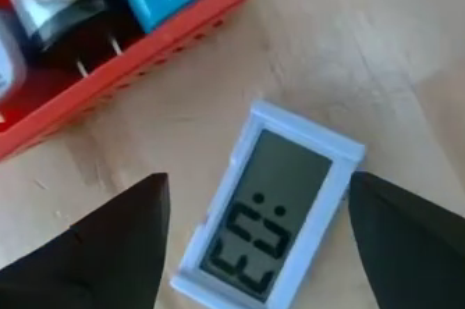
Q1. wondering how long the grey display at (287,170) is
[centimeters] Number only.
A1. 4

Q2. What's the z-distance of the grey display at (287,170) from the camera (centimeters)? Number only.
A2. 12

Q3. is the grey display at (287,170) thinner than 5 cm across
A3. Yes.

